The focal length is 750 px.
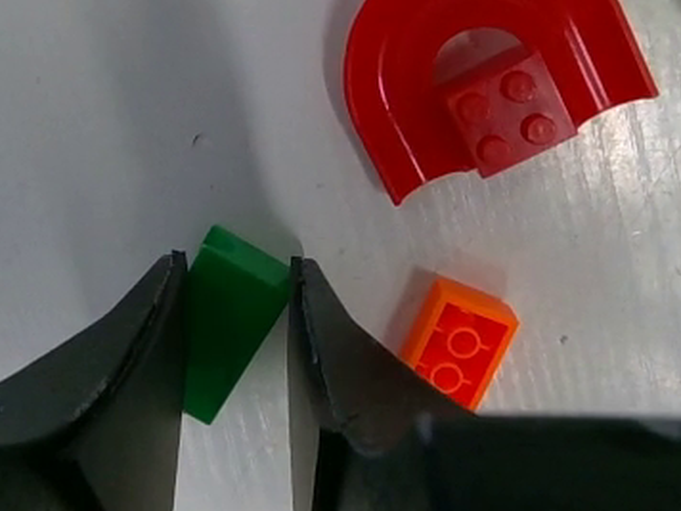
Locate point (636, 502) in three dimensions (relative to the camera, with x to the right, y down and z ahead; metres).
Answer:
(0.013, 0.010, 0.034)

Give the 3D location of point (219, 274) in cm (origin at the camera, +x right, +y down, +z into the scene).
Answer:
(-2.3, 0.3, 14.0)

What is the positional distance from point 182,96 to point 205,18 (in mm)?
16

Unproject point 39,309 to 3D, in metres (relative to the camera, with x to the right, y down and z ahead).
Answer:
(-0.065, 0.012, 0.157)

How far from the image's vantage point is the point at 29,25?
139 mm

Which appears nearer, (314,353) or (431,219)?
(314,353)

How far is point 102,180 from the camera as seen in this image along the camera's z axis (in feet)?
0.49

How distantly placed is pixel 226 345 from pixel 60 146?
0.172ft

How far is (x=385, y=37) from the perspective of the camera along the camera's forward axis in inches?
5.11

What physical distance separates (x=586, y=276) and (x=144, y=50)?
98 millimetres

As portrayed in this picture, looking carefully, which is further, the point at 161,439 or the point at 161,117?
the point at 161,117

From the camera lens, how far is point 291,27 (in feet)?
0.46

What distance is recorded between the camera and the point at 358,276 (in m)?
0.15

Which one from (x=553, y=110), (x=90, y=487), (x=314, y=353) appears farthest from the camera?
(x=553, y=110)

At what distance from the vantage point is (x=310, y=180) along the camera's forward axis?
149 mm

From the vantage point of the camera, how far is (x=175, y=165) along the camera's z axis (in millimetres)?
148

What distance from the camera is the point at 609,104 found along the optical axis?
0.13m

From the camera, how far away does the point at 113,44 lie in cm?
14.0

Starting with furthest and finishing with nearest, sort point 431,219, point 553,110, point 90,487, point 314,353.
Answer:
point 431,219 > point 553,110 > point 314,353 > point 90,487

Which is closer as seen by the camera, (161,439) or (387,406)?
(387,406)

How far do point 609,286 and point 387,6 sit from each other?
2.85 inches

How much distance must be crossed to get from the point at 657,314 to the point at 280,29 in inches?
3.72
